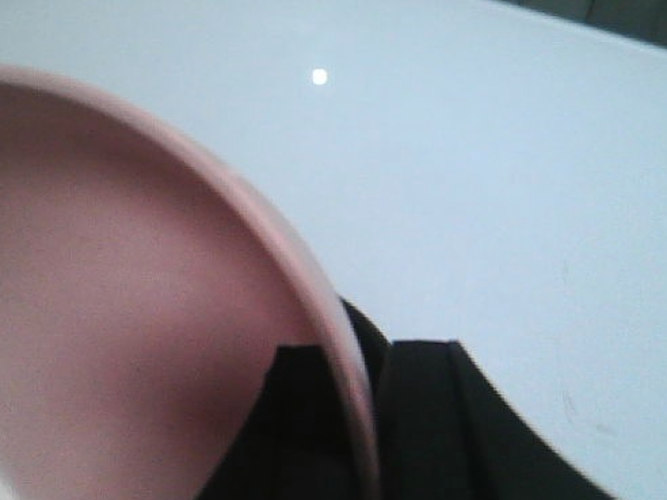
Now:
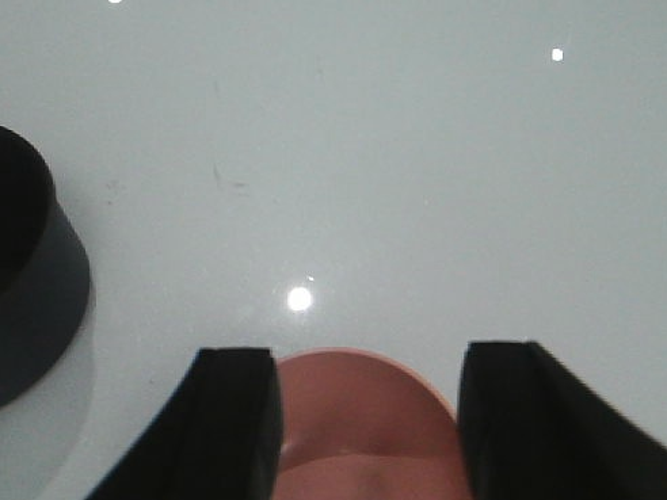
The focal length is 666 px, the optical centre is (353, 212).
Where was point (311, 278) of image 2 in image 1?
out of view
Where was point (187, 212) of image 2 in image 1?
hidden
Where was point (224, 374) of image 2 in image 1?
on the gripper
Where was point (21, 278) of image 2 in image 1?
out of view
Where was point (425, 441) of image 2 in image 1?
out of view
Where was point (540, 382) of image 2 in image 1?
on the gripper
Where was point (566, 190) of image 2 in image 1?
out of view
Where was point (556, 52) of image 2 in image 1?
out of view
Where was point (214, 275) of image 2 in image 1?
out of view
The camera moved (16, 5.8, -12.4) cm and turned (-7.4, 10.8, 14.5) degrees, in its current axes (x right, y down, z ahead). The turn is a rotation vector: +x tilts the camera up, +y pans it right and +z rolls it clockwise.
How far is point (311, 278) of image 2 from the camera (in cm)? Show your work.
Match in image 1: out of view, so can't triangulate
Estimated depth ≈ 44.2 cm
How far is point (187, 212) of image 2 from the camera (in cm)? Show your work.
Match in image 1: hidden, so can't triangulate
Estimated depth ≈ 47.7 cm
